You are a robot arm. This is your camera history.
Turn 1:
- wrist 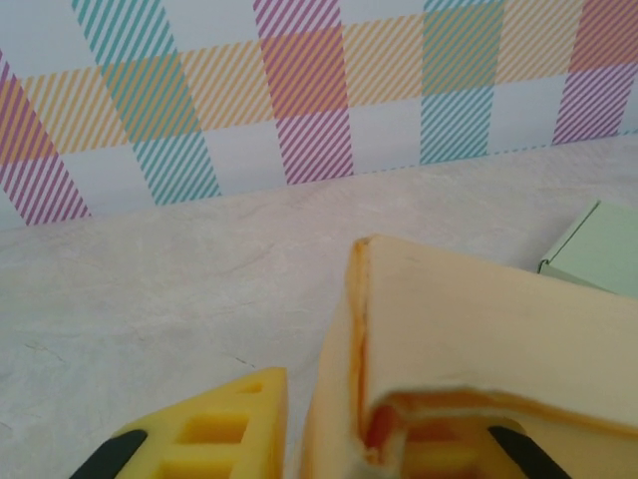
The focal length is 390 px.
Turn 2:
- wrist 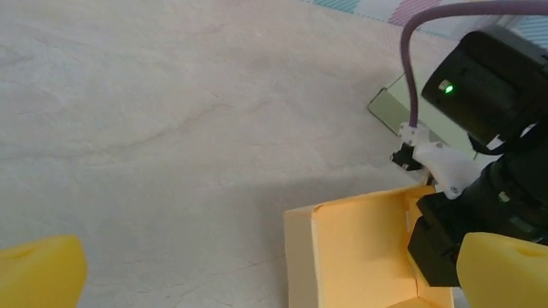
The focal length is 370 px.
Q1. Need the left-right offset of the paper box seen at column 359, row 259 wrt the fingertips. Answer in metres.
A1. 0.081 m to the right

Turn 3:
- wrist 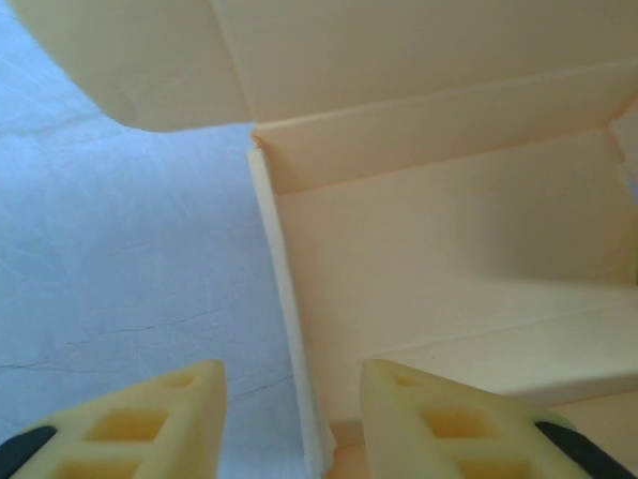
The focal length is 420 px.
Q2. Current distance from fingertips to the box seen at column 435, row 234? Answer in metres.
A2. approx. 0.101 m

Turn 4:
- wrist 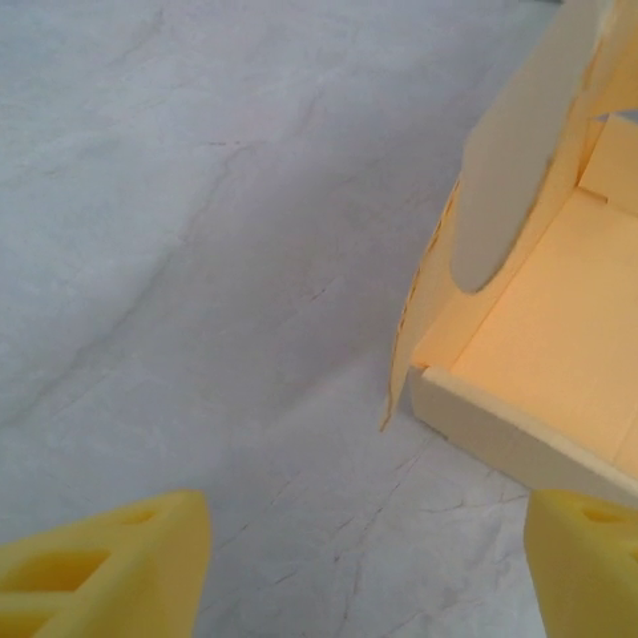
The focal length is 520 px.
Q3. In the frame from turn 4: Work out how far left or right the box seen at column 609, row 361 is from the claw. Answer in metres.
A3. 0.102 m to the right

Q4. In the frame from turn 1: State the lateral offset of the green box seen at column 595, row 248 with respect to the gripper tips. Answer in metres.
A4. 0.199 m to the right

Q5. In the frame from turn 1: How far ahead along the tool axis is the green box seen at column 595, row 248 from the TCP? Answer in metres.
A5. approx. 0.175 m

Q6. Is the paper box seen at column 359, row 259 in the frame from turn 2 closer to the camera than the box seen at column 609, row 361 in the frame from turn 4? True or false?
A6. false

